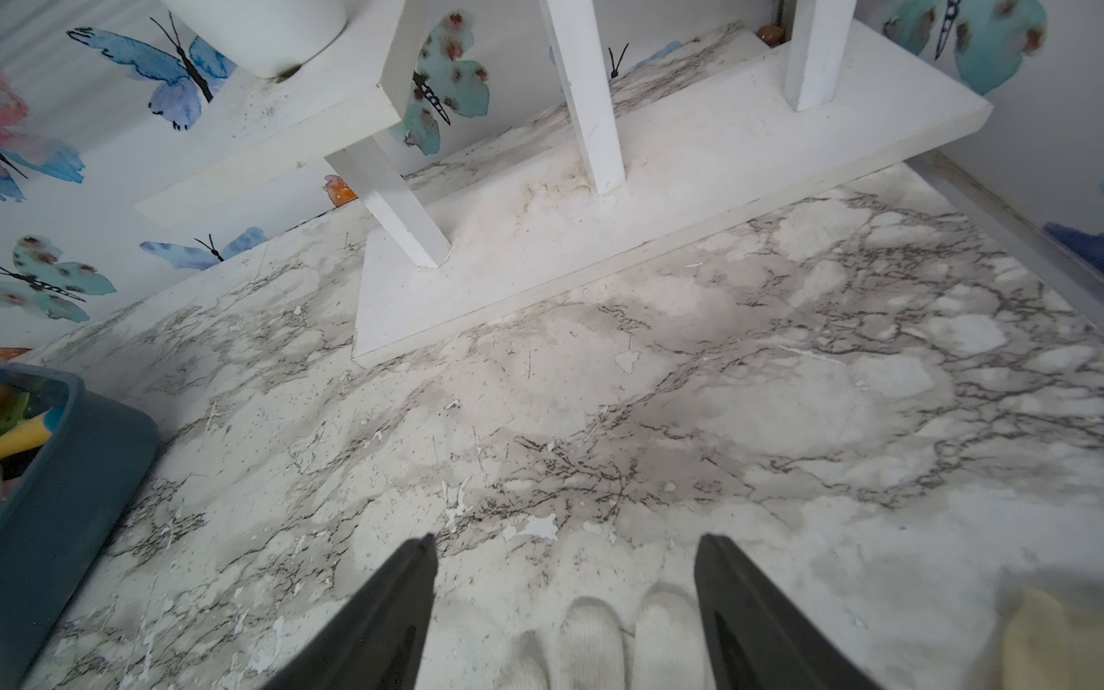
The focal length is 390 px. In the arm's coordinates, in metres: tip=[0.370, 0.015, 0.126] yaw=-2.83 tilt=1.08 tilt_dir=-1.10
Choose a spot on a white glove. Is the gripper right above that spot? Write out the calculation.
White glove: at (591, 633)
Spot straight below the gripper: (626, 594)
Error right in the picture ≈ -0.016 m
Error up in the picture ≈ -0.015 m
Picture right, in the arm's axes = (cos(yaw), sin(yaw)) = (cos(-2.83), sin(-2.83)) = (-0.952, -0.307)
Picture up, in the arm's axes = (-sin(yaw), cos(yaw)) = (0.307, -0.952)
Move = error right × picture right + error up × picture up = -0.016 × (-0.952, -0.307) + (-0.015) × (0.307, -0.952) = (0.011, 0.019) m
Target = tip + move = (0.370, 0.015) + (0.011, 0.019) = (0.381, 0.034) m
Distance to move = √(0.011² + 0.019²) = 0.022 m
Lined up (within 0.02 m)? 0.022 ≥ 0.02, so no
